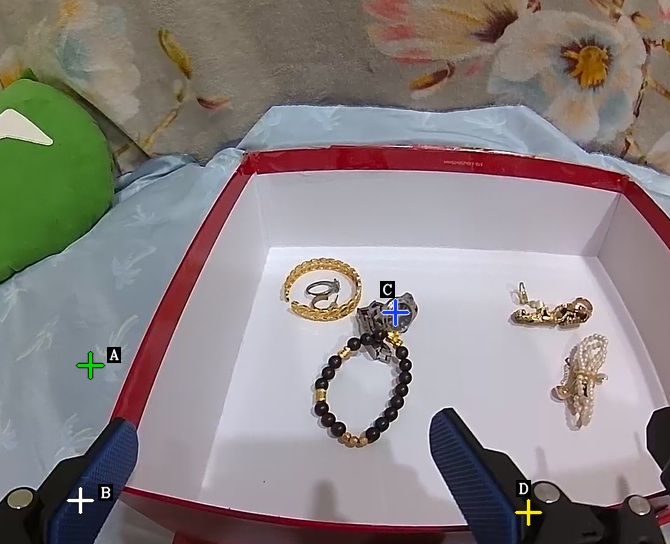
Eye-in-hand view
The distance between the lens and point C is 24.8 cm.
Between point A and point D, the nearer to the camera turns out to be point D.
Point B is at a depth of 5.8 cm.
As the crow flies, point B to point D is 9.9 cm.
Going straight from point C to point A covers 22.2 cm.
